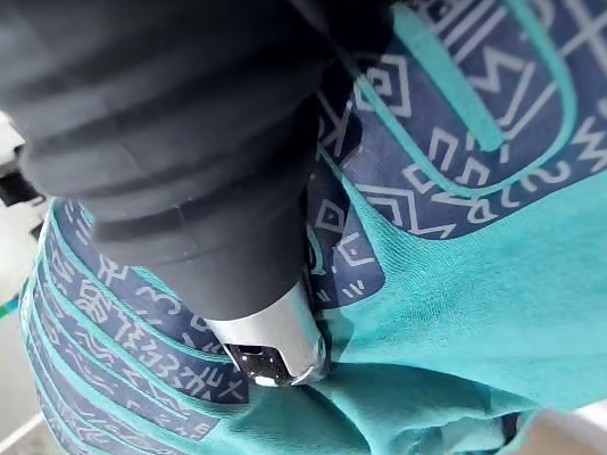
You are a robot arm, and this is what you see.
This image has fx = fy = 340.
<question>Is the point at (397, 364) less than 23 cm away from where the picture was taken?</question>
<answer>yep</answer>
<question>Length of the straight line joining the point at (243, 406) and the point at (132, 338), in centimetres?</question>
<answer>Straight line: 3.7 cm.</answer>
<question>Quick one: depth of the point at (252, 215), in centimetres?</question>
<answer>6.1 cm, roughly.</answer>
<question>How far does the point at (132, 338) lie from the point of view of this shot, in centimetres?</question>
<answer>It's roughly 8.6 cm from the lens.</answer>
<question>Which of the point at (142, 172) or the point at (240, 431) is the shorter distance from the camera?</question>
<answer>The closer one is the point at (142, 172).</answer>
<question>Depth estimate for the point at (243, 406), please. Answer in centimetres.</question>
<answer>Roughly 9.6 cm from the viewpoint.</answer>
